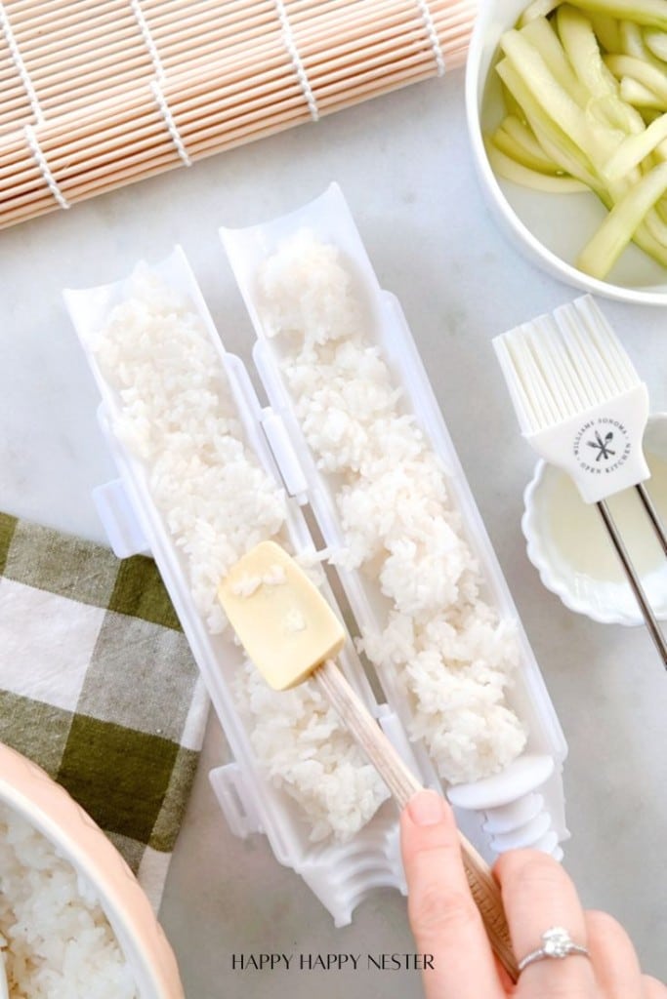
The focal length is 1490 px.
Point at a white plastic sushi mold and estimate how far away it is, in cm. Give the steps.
Position in the image: (304, 484)
Edge pixels: (224, 229), (404, 888)
Size in pixels = √((404 - 224)² + (888 - 229)²) = 683 px
Actual size ≈ 23.0 cm
Depth = focal length × actual size / size in pixels = 1490 × 23.0 / 683 = 50.2 cm
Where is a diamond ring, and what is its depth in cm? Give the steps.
Position in the image: (553, 947)
Edge pixels: (519, 961), (578, 943)
Size in pixels = √((578 - 519)² + (961 - 943)²) = 62 px
Actual size ≈ 1.8 cm
Depth = focal length × actual size / size in pixels = 1490 × 1.8 / 62 = 43.3 cm
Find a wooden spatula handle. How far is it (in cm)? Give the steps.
Position in the image: (406, 791)
Edge pixels: (322, 665), (517, 974)
Size in pixels = √((517 - 322)² + (974 - 665)²) = 365 px
Actual size ≈ 11.2 cm
Depth = focal length × actual size / size in pixels = 1490 × 11.2 / 365 = 45.7 cm
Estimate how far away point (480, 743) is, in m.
0.487
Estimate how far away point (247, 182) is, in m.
0.539
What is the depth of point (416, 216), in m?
0.539
